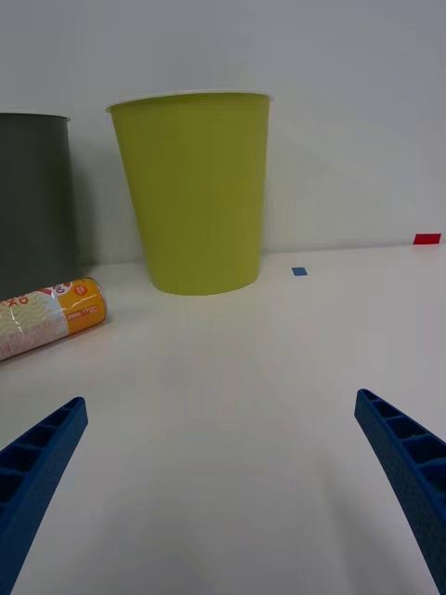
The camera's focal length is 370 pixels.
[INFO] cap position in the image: No cap visible
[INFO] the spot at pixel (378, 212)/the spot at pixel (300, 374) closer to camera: The spot at pixel (300, 374)
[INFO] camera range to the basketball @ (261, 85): Not in the image
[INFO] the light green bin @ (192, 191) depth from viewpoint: 41.2 cm
